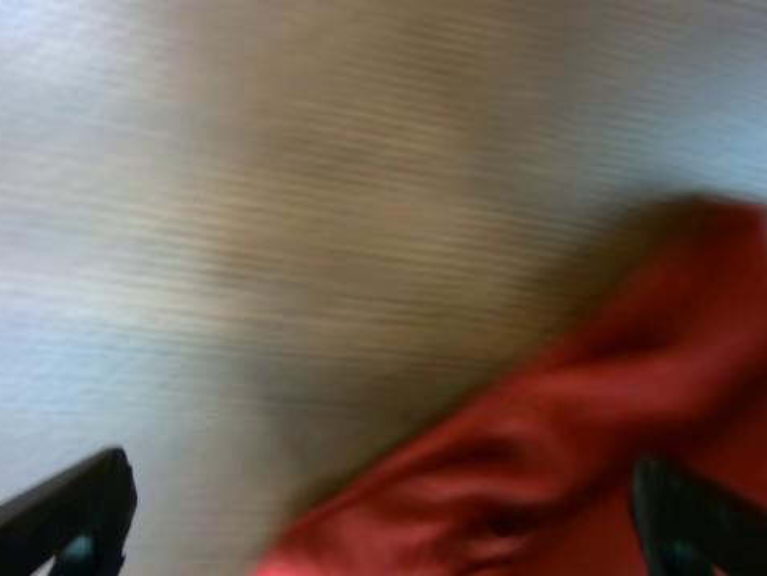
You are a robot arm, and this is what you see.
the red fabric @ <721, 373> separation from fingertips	10.1 cm
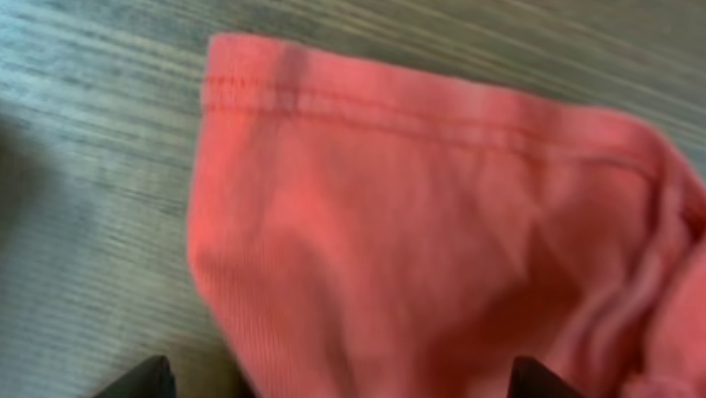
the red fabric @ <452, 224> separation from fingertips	5.4 cm
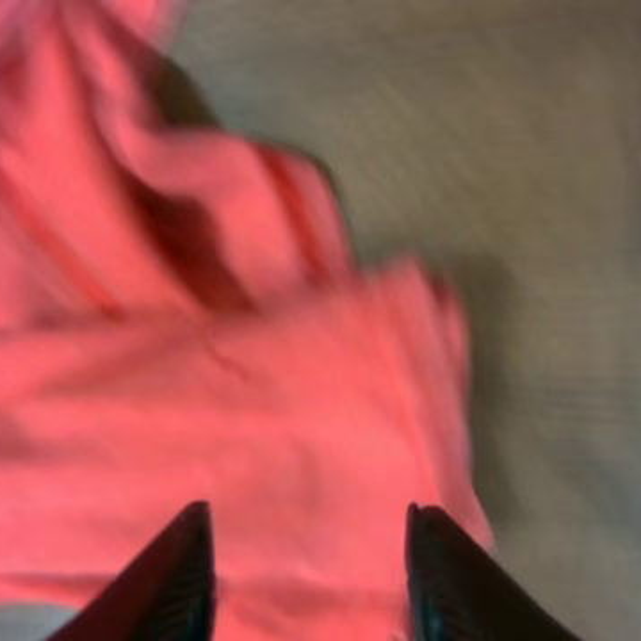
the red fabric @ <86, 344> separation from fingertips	12.0 cm
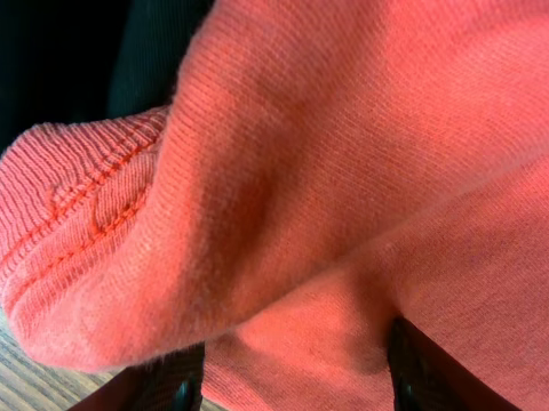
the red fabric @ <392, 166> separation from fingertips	5.1 cm
